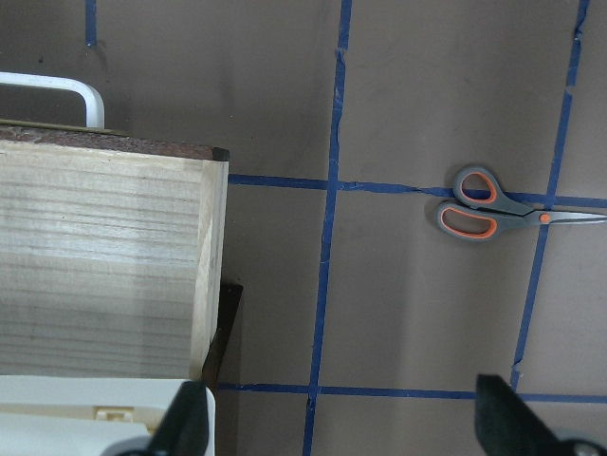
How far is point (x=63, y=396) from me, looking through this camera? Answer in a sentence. It's 24.8 centimeters away.
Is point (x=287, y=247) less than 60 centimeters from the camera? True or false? True
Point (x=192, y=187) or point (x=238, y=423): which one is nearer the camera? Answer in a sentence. I'd say point (x=192, y=187).
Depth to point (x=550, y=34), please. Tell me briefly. Approximately 44.0 centimeters.
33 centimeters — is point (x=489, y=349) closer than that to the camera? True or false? False
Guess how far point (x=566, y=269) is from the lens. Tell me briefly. 49.4 centimeters, roughly.
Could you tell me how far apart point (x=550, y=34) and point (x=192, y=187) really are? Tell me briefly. Roughly 38.4 centimeters in a straight line.
